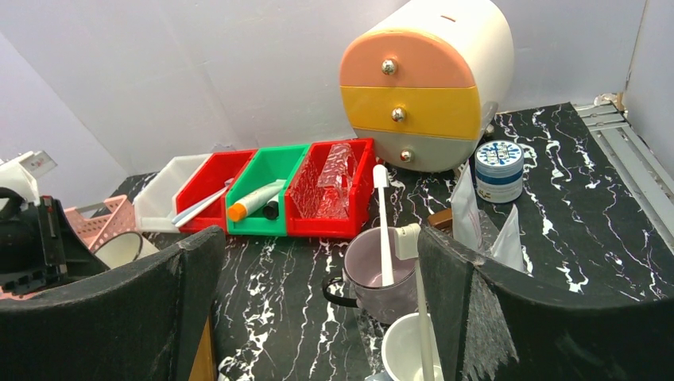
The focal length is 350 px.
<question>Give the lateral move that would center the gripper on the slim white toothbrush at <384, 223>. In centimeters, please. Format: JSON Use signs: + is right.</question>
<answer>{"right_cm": 6.5}</answer>
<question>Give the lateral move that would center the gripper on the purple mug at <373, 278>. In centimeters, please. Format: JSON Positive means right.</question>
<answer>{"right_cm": 5.5}</answer>
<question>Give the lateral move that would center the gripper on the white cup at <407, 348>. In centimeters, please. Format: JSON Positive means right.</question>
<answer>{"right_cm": 7.1}</answer>
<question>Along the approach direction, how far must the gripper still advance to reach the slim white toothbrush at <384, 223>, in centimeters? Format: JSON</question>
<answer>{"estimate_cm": 15.4}</answer>
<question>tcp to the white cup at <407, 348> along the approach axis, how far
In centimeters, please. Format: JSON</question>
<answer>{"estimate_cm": 0.9}</answer>
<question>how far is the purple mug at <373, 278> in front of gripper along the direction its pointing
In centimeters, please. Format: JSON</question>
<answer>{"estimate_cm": 11.5}</answer>
